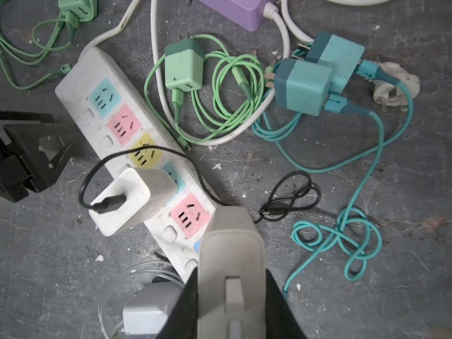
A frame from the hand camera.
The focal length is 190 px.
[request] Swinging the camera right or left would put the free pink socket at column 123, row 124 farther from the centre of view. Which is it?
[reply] right
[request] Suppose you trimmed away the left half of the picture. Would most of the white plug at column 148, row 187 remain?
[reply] no
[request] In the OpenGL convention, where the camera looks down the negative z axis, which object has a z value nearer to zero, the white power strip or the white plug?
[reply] the white plug
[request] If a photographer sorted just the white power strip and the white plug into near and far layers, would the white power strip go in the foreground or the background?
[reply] the background
